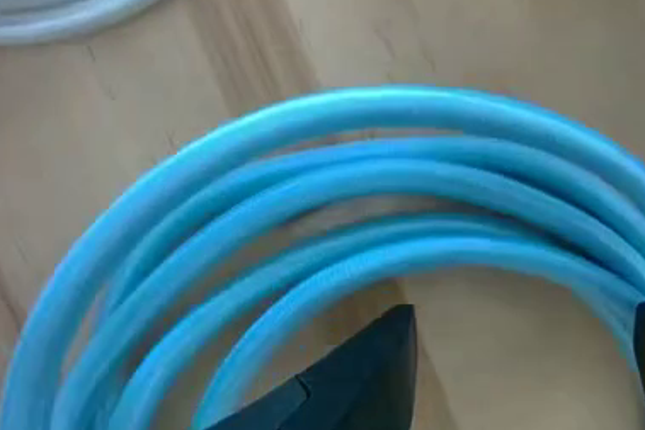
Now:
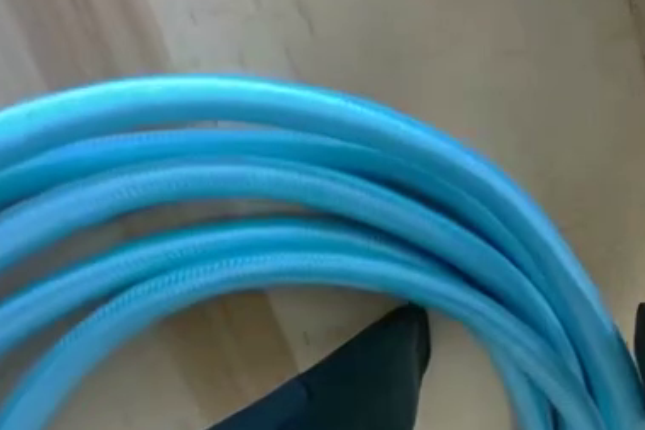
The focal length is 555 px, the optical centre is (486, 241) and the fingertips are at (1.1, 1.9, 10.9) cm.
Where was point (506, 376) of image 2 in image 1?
[628, 356]
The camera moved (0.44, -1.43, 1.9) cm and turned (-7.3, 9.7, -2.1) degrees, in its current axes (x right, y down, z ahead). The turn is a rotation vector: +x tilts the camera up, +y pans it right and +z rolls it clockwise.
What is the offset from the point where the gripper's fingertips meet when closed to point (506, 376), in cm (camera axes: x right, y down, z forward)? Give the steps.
In image 1: (628, 356)
Lens distortion: small
With the camera's turn undone = (628, 356) rotated by (7.3, -9.7, 2.1) degrees = (527, 285)
Parallax in y = 285 - 376 = -91 px
Pixels from centre = 285 - 241 = 44 px
Depth = (focal length × move down - pixels from centre × move ahead) / parallax = (555 × (-1.43) - 44 × 1.9) / (-91) = (-793.65 - 83.6) / (-91) = -877.25 / (-91) = 9.6 cm
Right of the camera = (x - centre x) × depth / focal length = (506 - 486) × 9.6 / 555 = 0.3 cm
Down from the camera = (y - centre y) × depth / focal length = (376 - 241) × 9.6 / 555 = 2.3 cm
Offset = (right, down, depth) - fingertips = (0.3, 2.3, 9.6) - (1.1, 1.9, 10.9) = (-0.8, 0.4, -1.3) cm
Between the fingers? yes
